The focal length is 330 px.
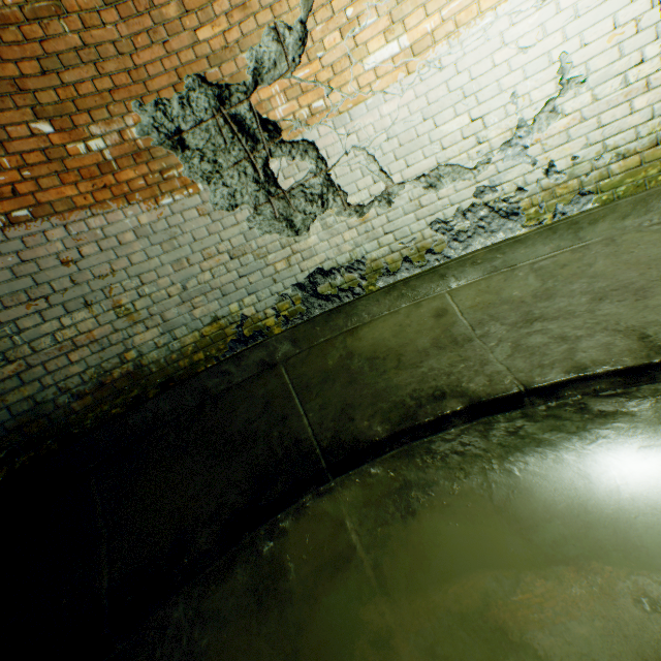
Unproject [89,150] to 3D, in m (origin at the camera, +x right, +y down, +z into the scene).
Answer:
(-1.97, -1.47, 2.70)

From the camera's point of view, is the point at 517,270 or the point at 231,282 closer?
the point at 517,270

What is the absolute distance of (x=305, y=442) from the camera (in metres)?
2.27

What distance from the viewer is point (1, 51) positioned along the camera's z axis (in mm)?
2342

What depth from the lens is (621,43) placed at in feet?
7.42

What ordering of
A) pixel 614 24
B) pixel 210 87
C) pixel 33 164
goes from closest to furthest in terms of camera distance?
pixel 614 24, pixel 33 164, pixel 210 87

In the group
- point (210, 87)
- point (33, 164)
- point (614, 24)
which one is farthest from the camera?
point (210, 87)

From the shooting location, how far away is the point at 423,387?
229 centimetres

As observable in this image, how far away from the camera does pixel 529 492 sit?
140 cm

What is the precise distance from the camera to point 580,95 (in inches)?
96.1

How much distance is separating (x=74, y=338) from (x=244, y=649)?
8.31 feet

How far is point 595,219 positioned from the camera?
8.54 ft

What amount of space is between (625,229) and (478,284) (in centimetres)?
110

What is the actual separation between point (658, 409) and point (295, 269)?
2.72m

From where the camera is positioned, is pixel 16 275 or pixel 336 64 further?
pixel 336 64

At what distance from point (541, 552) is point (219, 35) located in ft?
12.9

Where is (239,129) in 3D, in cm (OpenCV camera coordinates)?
(-82, -179, 295)

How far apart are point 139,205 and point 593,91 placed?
12.0 ft

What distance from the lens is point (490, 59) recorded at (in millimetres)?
2539

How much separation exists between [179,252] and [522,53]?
317 cm

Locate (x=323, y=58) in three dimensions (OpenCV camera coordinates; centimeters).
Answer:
(-6, -229, 278)

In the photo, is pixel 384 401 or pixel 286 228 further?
pixel 286 228

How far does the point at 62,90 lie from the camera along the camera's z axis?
8.38 feet
